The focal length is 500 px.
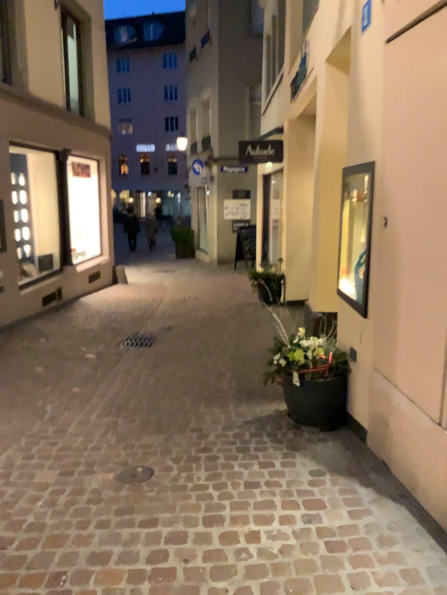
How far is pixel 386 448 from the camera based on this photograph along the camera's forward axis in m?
2.67

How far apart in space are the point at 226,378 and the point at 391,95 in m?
2.73

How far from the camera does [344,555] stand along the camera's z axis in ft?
6.46

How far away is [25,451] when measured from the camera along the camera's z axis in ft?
9.92

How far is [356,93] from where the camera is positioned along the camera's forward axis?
3213mm

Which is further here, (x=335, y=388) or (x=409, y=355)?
(x=335, y=388)

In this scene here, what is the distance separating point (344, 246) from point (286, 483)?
175 centimetres

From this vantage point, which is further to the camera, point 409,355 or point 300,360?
point 300,360

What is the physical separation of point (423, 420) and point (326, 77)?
245 centimetres

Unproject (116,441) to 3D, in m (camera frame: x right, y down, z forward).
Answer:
(-0.67, 0.95, 3.14)

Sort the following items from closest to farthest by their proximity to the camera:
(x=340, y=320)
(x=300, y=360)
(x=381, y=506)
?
(x=381, y=506) < (x=300, y=360) < (x=340, y=320)

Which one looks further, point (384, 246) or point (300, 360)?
point (300, 360)

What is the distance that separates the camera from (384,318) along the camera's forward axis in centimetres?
269

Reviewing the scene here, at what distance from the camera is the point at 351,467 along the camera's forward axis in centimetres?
271

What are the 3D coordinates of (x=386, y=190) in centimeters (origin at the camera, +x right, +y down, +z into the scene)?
(85, -52, 260)

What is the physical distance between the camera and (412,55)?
226cm

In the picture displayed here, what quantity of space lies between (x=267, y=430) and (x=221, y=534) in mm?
1166

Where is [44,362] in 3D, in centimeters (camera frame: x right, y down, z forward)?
(-174, 70, 488)

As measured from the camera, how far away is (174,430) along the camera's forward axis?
3299mm

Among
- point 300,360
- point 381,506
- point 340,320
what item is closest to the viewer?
point 381,506

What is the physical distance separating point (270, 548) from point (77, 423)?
1.84m

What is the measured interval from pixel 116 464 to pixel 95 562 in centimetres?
84

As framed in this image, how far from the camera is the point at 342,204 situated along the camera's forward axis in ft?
11.5
